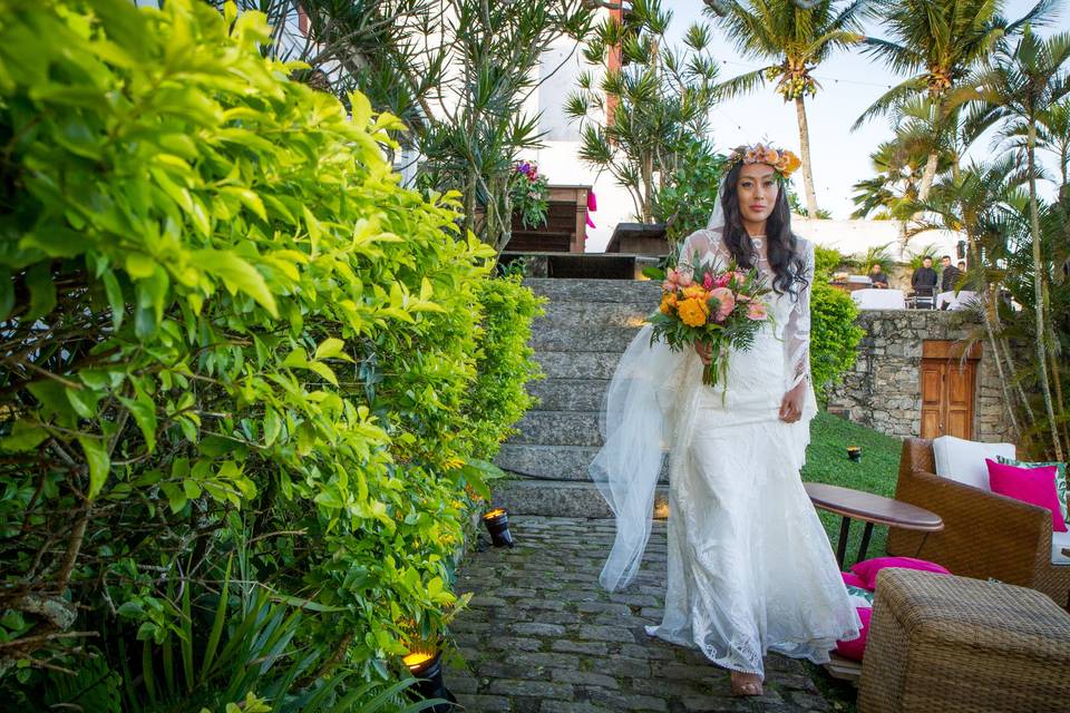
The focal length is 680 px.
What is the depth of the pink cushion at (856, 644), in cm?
298.0
